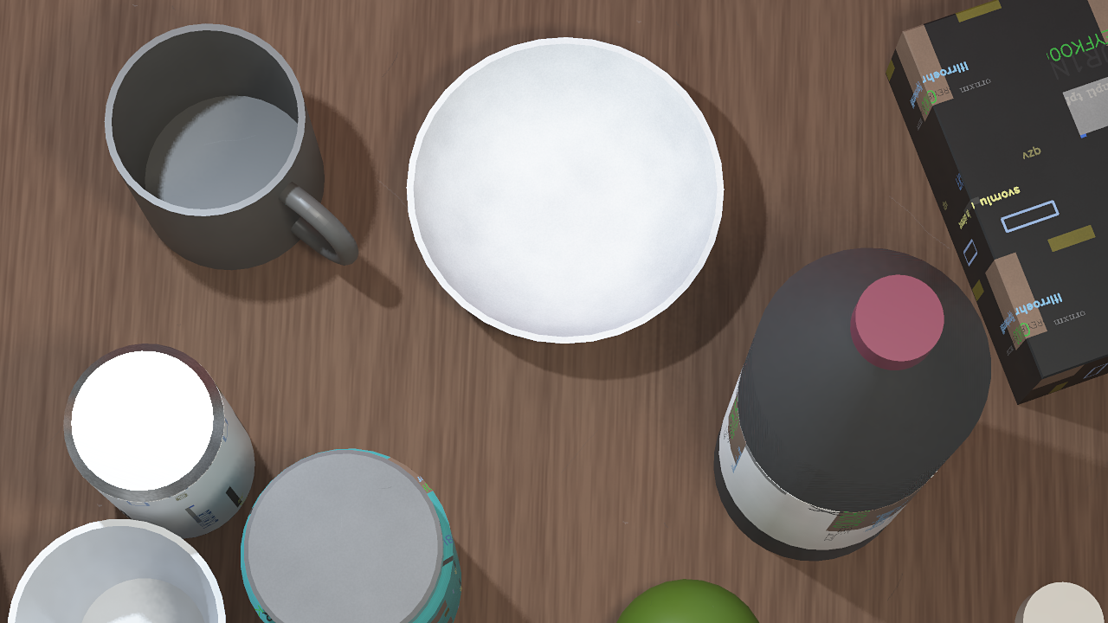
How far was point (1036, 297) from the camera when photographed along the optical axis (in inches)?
44.94

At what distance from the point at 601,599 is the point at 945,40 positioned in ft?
0.964

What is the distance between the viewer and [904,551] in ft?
3.873

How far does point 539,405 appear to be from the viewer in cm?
119.5

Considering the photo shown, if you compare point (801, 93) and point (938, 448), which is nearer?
point (938, 448)

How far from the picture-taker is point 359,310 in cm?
120.4

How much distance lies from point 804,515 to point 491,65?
0.269 meters

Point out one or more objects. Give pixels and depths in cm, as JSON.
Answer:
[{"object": "mug", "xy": [221, 150], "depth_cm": 121.7}, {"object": "can", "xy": [159, 439], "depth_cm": 106.7}]

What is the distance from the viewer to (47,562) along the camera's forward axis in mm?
1108

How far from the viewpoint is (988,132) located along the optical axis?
115.8 cm

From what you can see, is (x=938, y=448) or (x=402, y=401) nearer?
(x=938, y=448)

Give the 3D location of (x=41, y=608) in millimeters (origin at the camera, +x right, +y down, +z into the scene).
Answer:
(-220, 128, 1123)

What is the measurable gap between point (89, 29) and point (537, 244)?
0.775 feet

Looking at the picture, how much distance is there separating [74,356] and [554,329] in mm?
222

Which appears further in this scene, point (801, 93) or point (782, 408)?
point (801, 93)

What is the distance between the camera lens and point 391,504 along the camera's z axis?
105.1cm

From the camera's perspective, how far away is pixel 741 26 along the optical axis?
1.234m

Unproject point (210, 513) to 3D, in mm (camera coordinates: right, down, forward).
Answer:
(-150, 88, 1140)
